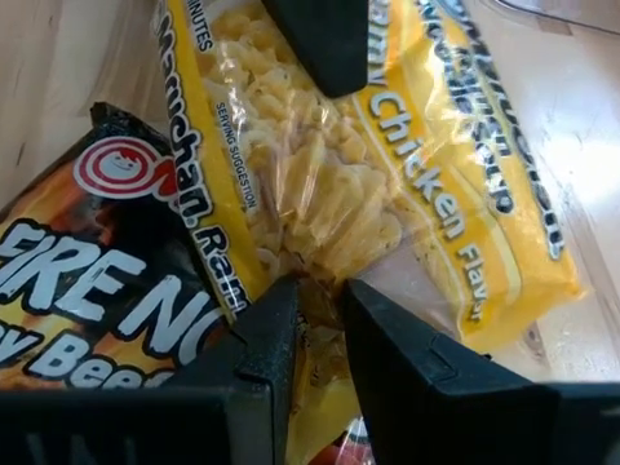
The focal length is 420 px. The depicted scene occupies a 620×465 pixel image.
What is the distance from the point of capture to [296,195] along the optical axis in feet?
0.34

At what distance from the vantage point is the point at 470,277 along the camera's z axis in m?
0.11

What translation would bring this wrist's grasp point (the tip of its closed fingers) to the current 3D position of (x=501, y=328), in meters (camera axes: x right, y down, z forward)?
(0.047, 0.008, 0.006)

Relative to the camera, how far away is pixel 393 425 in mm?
73

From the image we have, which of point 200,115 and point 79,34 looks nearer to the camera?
point 200,115

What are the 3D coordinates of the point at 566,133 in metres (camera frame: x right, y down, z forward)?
(0.112, -0.043, 0.188)

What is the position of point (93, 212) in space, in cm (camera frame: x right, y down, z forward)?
(-5.9, -0.5, 11.0)

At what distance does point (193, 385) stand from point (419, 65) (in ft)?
0.33

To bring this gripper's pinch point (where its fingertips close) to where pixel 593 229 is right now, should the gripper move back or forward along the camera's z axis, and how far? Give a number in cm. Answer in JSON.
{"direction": "forward", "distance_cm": 6.1}

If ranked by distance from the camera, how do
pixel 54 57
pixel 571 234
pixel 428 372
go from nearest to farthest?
pixel 428 372
pixel 54 57
pixel 571 234

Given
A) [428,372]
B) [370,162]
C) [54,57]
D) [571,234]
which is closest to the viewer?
[428,372]

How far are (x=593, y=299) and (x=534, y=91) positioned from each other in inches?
3.74

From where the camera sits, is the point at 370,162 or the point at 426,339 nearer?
the point at 426,339

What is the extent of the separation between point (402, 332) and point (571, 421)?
39mm

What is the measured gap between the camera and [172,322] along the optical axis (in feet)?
0.34

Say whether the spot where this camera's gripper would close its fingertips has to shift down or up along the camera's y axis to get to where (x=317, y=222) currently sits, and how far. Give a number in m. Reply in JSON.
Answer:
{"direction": "up", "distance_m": 0.021}

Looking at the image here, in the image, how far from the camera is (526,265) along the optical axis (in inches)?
4.44

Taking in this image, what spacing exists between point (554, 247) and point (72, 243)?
0.13 meters

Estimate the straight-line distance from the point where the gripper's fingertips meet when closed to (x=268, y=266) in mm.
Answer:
19

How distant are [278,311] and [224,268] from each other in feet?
0.09

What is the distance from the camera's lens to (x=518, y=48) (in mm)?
202

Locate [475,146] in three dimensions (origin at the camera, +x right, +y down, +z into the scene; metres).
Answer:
(0.045, -0.023, 0.115)

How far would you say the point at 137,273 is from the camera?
4.23 inches

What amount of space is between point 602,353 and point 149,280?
15.2 cm

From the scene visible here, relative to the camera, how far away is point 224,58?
0.369 ft

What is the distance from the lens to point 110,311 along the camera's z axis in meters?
0.10

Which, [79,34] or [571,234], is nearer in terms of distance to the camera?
[79,34]
